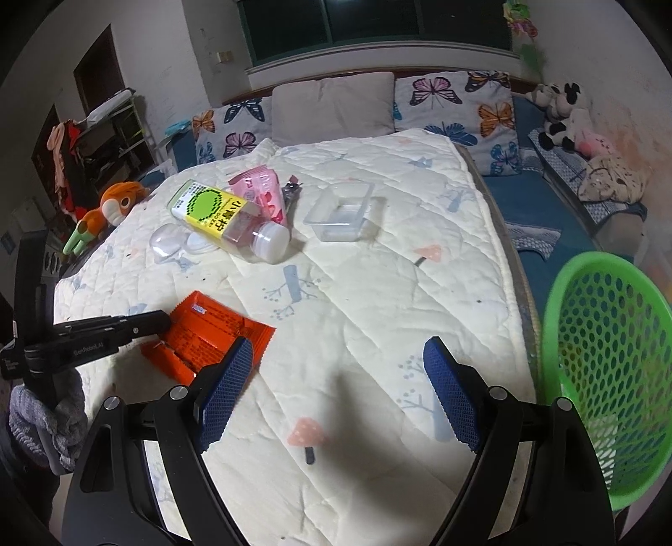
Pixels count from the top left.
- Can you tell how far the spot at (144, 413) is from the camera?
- about 0.060 m
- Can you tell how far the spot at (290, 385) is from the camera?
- about 0.168 m
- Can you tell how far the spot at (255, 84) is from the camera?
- about 1.610 m
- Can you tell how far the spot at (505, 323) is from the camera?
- about 0.167 m
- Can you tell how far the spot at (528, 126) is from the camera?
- about 0.833 m
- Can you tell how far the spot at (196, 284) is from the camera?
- about 0.262 m
